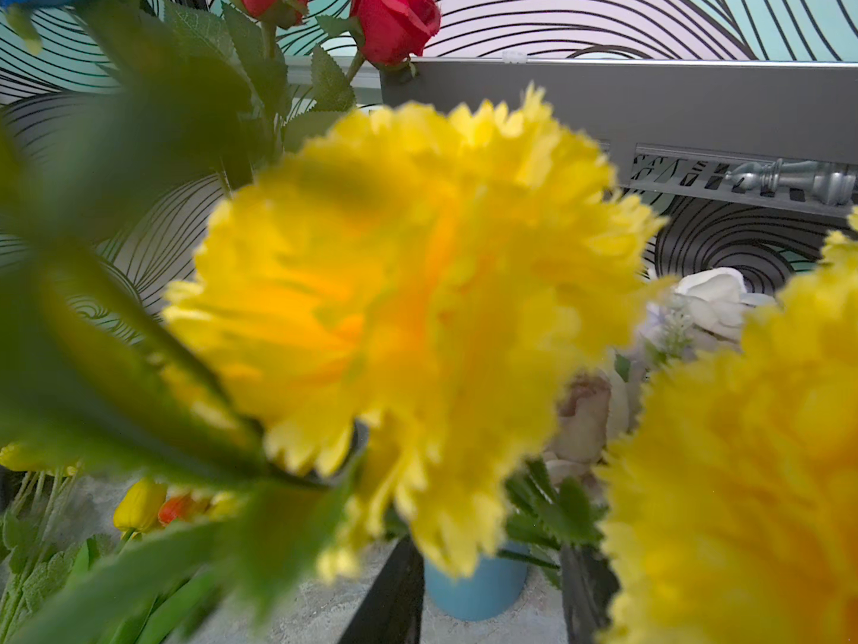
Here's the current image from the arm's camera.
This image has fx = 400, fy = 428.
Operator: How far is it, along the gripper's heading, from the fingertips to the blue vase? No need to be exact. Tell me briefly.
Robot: Still 0.14 meters.
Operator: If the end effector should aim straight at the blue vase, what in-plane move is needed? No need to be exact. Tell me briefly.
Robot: Translate 0.01 meters left and 0.26 meters down.
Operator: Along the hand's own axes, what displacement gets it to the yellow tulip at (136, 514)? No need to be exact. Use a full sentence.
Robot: Move the gripper 0.32 meters left, 0.22 meters down and 0.19 meters forward.
